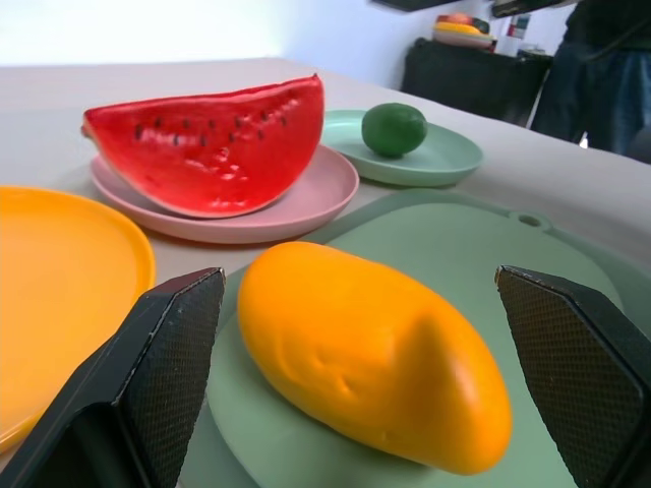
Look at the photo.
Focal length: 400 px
From the lime seen at (393, 130) to point (220, 428) it is 32.0 cm.
In the depth comparison of the lime seen at (393, 130) and point (330, 211), the closer one is point (330, 211).
Between point (272, 282) and point (564, 447), the one closer to the camera is point (564, 447).
The camera sees point (584, 443) at a depth of 6.8 cm.
The camera is separated from point (220, 428) by 14.0 cm.
Taking depth into account, point (272, 282) and point (330, 211) are 13.0 cm apart.
The distance separating point (564, 447) and point (584, 443) is roughly 0.8 cm.
